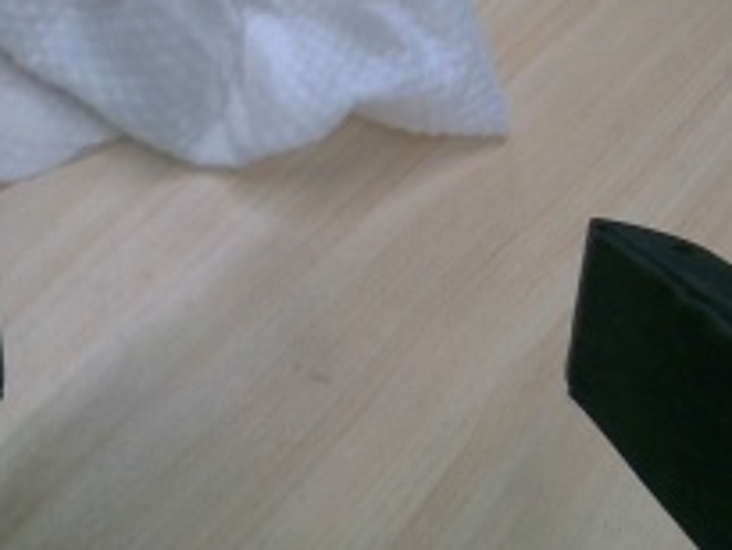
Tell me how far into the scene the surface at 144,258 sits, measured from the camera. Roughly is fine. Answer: 6 in
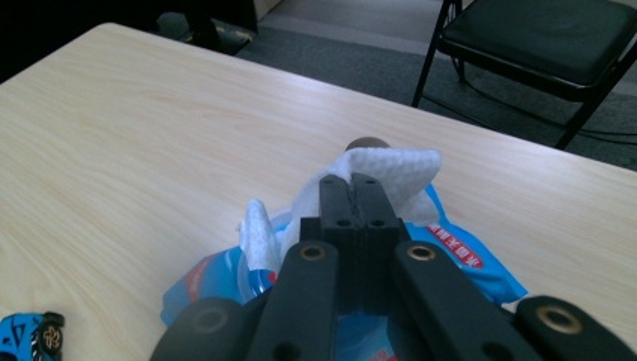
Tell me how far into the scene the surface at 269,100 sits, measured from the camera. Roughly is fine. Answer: 16 in
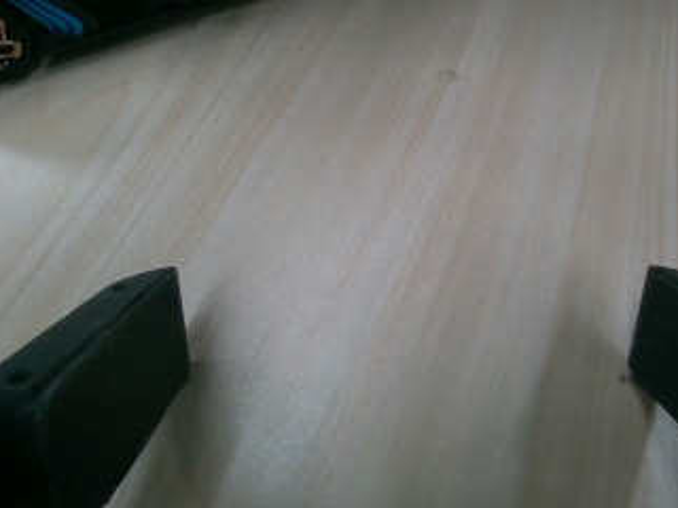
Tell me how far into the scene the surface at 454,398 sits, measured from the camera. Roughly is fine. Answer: 4 in
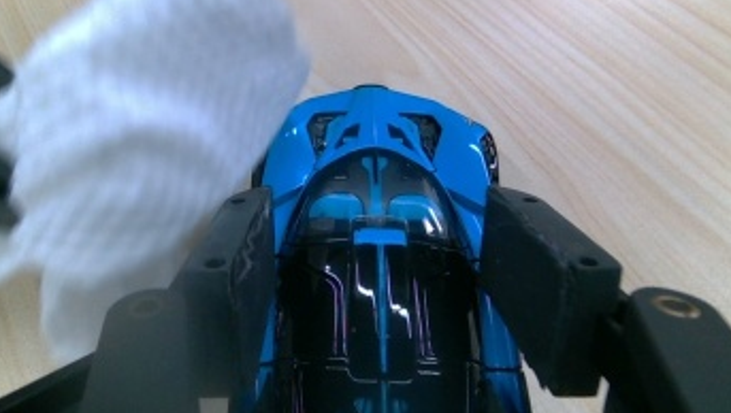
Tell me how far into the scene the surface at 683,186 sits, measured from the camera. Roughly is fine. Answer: 6 in
